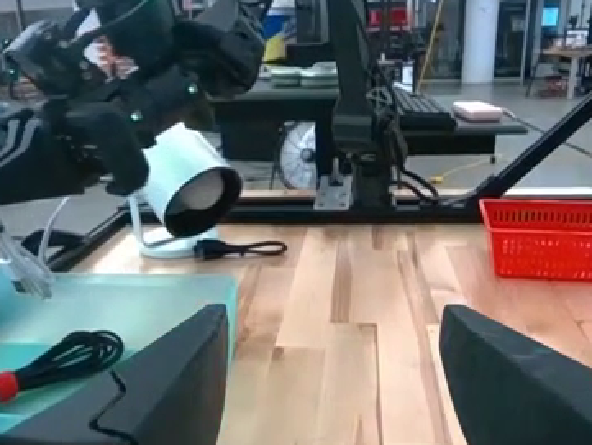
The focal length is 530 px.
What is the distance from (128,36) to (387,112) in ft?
1.358

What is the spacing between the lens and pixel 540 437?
7.2 cm

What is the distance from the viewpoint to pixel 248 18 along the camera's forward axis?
0.481 m

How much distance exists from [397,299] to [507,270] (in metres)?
0.147

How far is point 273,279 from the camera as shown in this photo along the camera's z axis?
0.666m

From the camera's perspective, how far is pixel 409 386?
45.0 centimetres

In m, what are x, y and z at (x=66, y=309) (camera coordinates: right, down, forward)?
(-0.228, 0.086, 0.520)

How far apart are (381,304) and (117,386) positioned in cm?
54.2

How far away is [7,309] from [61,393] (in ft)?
0.443

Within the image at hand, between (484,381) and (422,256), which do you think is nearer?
(484,381)

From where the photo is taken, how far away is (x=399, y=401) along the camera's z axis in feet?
1.414

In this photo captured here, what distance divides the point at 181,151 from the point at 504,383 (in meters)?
0.655

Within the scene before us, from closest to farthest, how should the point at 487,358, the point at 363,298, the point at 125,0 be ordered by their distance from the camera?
the point at 487,358 < the point at 125,0 < the point at 363,298

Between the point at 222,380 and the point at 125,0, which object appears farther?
the point at 125,0

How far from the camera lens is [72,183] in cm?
40.8

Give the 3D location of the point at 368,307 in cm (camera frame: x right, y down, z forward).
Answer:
(8.0, 9.4, 58.5)

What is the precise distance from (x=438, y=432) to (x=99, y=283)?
0.331m

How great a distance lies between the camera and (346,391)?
1.464ft

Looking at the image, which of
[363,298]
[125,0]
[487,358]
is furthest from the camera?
[363,298]

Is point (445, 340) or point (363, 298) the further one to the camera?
point (363, 298)

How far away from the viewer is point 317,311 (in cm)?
58.6

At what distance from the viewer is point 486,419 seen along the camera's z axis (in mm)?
86

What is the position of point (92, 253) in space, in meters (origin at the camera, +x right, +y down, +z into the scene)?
(-0.293, 0.045, 0.758)
